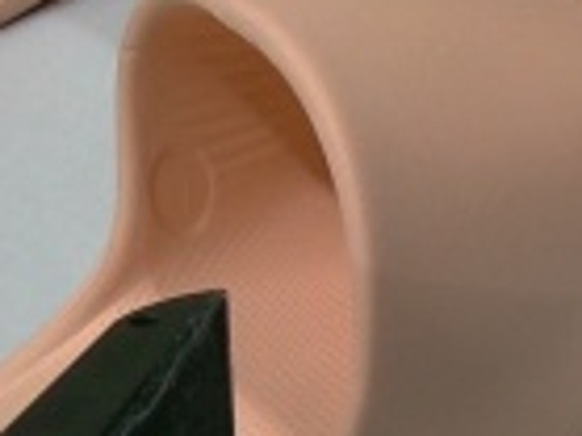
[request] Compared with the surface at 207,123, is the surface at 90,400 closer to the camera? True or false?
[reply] True.
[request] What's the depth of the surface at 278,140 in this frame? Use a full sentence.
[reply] From the viewpoint of this photo, the surface at 278,140 is 203 mm away.
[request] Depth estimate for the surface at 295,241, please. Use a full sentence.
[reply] The surface at 295,241 appears at a camera distance of 200 mm.
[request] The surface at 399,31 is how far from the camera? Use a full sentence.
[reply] Relative to the camera, the surface at 399,31 sits at a depth of 145 mm.
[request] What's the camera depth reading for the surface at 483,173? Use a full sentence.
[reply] The camera is separated from the surface at 483,173 by 135 mm.
